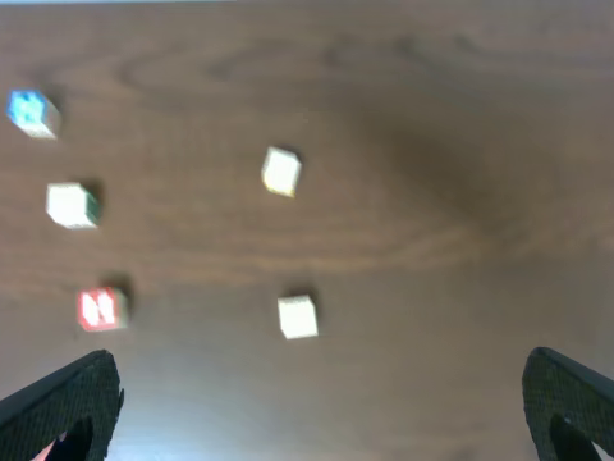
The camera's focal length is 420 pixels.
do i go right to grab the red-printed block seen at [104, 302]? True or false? false
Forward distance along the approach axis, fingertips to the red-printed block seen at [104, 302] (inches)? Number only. 9.6
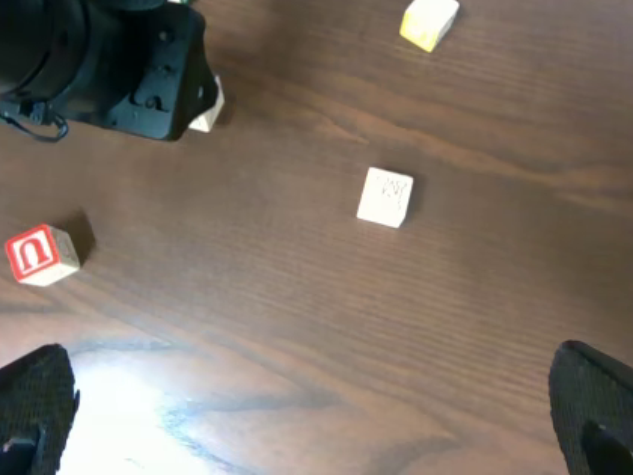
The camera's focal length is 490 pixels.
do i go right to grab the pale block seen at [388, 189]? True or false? true
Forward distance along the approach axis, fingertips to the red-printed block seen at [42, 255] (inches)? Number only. 8.0
